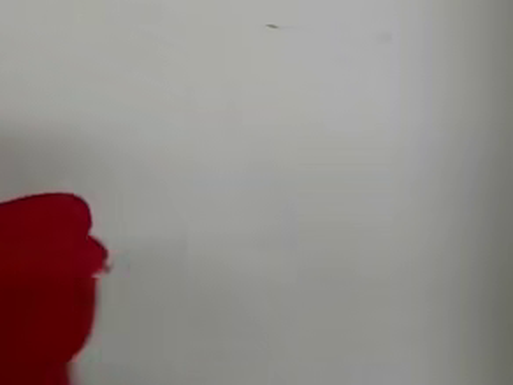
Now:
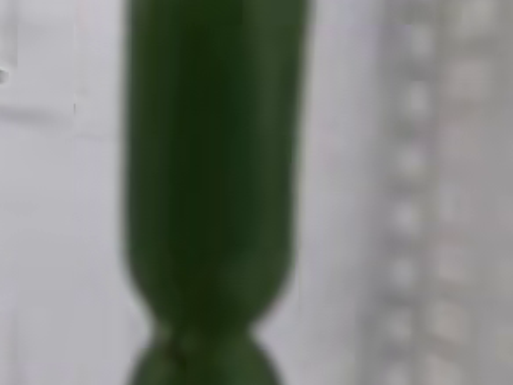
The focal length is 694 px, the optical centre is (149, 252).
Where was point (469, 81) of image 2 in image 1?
out of view
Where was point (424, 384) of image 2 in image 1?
out of view
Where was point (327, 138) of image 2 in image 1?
out of view
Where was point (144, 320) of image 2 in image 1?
out of view
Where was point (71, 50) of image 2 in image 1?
out of view
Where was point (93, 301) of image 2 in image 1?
out of view
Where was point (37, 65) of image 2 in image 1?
out of view
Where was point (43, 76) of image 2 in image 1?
out of view
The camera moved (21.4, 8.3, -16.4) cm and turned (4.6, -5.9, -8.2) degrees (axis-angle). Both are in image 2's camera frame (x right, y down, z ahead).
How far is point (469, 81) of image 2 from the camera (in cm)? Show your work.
Match in image 1: out of view, so can't triangulate
Depth ~ 27.9 cm
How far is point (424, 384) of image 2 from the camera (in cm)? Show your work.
Match in image 1: out of view, so can't triangulate
Depth ~ 30.6 cm
